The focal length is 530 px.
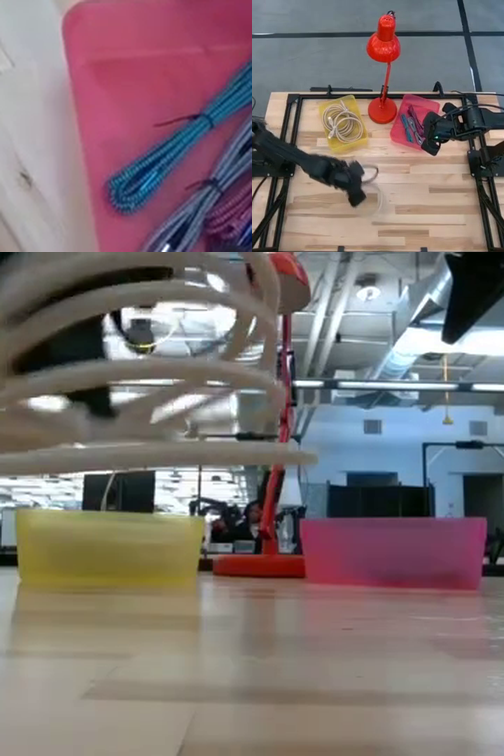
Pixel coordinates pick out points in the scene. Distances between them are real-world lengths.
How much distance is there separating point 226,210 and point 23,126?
0.467ft

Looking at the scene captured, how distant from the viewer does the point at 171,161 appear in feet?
1.144

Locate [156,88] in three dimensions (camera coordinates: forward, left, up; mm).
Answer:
(376, -23, 25)

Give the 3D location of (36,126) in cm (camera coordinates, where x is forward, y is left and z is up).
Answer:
(35.7, 5.6, -0.1)

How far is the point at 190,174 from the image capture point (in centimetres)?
36.2

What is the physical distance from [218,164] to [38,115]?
123mm

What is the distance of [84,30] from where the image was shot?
1.106 ft

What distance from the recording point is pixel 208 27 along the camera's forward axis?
0.360m

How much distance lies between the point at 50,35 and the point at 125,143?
0.089 metres

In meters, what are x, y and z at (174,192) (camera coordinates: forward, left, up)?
(0.356, -0.033, -0.045)

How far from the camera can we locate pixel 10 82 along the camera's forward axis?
36.3 cm

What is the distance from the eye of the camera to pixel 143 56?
0.380 m

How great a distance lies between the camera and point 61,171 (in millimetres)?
351

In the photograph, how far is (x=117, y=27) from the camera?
343 mm

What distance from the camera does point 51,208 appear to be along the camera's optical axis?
34.3 cm
